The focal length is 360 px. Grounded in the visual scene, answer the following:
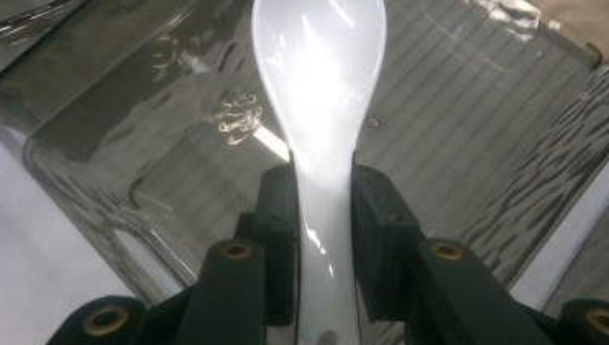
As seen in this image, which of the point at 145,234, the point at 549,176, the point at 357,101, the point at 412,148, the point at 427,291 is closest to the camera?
the point at 427,291

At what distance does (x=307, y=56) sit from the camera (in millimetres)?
92

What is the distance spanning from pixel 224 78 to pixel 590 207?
0.210m

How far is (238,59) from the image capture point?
19.2 cm

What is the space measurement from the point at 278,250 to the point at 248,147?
13.8cm

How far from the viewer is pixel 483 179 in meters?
0.198

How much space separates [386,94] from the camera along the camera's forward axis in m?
0.212

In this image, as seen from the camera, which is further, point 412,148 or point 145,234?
point 412,148

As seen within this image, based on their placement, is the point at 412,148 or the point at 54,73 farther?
the point at 412,148

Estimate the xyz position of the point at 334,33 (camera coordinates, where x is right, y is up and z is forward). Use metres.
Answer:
(0.008, 0.036, 0.092)

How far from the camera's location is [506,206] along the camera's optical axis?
167 millimetres

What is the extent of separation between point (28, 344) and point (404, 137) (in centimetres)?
22.7

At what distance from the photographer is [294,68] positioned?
0.092 m

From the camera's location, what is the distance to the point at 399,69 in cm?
21.7

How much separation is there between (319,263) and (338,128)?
3.4 centimetres

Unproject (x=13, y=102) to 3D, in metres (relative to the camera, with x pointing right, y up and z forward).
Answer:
(-0.120, 0.029, 0.141)

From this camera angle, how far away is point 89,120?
13.8 cm

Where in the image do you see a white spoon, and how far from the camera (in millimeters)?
(320,71), 92 millimeters
